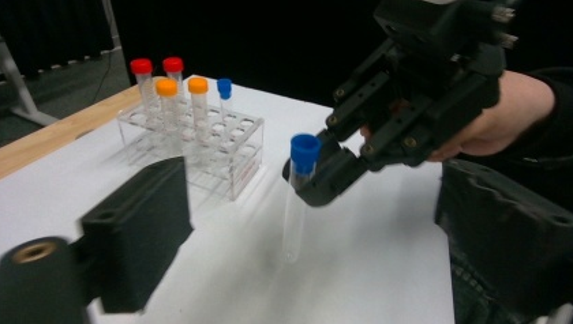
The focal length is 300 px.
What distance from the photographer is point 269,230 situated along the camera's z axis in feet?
1.046

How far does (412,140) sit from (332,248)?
0.182 m

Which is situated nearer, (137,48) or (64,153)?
(64,153)

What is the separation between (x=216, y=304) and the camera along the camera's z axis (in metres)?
0.250

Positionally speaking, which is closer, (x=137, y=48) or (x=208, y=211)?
(x=208, y=211)

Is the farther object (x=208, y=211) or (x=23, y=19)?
(x=23, y=19)

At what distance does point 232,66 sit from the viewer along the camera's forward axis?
1.127 m

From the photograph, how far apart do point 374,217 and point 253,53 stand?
858 mm

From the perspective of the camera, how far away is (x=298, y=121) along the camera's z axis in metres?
0.511

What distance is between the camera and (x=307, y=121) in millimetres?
514

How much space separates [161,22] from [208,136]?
1099 mm

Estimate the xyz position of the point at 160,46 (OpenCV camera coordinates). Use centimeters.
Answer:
(-54.9, -50.1, 128.0)

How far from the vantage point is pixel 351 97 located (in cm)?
19.8

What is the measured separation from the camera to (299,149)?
6.46 inches

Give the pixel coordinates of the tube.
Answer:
(296,203)

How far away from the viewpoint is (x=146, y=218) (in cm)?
7.4

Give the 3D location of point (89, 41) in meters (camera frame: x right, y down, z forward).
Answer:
(-1.436, -0.880, 2.135)

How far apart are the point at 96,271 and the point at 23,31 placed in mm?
2423
